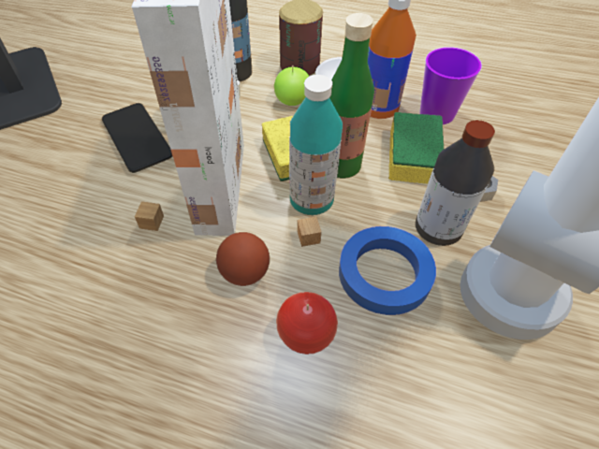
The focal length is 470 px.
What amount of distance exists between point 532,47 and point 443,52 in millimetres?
276

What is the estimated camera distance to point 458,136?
0.76m

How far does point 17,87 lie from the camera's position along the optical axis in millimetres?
805

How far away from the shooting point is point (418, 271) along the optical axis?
1.913ft

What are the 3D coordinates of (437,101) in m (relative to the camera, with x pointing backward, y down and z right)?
(-0.737, -0.189, 0.210)

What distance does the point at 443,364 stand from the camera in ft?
1.76

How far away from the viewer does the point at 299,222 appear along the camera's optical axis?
62.0 centimetres

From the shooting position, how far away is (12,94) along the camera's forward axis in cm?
80.5

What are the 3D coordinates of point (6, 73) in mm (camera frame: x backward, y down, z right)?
(-778, -263, -509)

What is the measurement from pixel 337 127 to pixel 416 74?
378 millimetres

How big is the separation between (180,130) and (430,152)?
0.37m

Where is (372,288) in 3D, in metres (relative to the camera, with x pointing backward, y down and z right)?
(-0.565, 0.076, 0.086)

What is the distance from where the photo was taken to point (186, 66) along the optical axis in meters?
0.42

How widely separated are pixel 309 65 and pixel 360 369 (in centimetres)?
53.9

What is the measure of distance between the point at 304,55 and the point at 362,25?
297mm

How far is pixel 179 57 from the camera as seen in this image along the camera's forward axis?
417mm

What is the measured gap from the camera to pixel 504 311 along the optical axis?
21.19 inches
